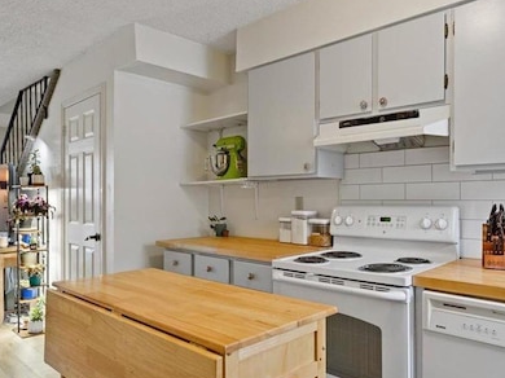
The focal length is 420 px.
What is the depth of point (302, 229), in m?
2.85
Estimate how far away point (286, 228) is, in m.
2.99
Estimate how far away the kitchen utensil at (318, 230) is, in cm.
278.7
